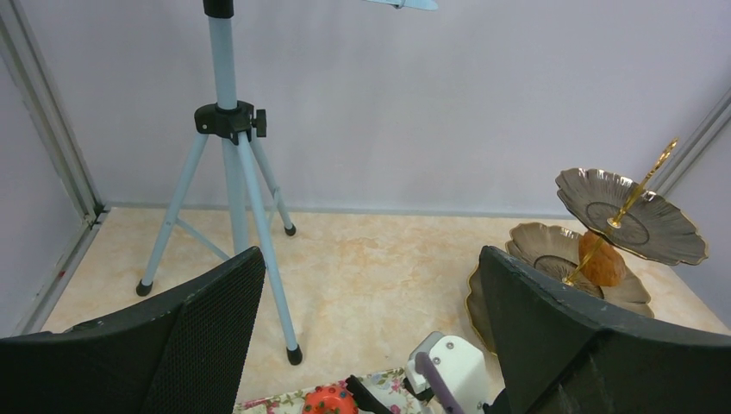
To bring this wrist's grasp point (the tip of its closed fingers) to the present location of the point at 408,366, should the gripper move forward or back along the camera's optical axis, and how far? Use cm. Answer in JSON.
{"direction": "forward", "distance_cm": 13.5}

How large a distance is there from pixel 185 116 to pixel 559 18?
2.062 feet

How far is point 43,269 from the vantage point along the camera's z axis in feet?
1.86

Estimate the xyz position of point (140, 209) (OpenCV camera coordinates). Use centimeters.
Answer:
(-42.0, 0.3, 67.4)

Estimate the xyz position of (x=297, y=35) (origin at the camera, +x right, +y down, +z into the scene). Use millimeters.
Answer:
(-112, -260, 562)

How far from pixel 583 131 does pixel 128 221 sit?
2.866ft

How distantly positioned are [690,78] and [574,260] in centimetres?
45.8

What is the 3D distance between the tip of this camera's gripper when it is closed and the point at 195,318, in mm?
73

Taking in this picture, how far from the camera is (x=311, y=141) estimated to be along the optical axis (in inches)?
26.77

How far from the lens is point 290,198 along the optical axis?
0.75 metres

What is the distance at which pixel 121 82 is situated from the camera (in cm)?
56.5

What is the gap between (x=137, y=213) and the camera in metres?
0.67

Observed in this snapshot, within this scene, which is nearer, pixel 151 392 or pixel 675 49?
pixel 151 392

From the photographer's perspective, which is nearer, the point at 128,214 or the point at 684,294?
the point at 128,214

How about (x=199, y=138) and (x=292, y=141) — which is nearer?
(x=199, y=138)

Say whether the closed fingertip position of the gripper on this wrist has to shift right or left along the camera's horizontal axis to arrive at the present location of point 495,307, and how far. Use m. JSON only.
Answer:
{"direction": "right", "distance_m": 0.043}

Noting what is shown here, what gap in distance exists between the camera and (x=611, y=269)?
20.66 inches

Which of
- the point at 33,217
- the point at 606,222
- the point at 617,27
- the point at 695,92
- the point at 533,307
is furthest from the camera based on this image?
the point at 695,92

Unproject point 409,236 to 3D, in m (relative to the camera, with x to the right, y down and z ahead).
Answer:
(0.075, 0.057, 0.729)

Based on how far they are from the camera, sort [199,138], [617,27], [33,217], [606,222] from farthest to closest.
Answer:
1. [617,27]
2. [33,217]
3. [606,222]
4. [199,138]

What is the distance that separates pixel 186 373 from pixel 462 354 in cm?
24.8

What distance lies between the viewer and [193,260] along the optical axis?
605mm

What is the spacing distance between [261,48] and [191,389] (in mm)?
572

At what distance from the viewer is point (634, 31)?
62.5cm

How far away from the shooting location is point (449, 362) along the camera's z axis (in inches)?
11.24

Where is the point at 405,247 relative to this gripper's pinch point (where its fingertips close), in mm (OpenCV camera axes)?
(64, 57, 553)

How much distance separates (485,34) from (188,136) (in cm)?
52.2
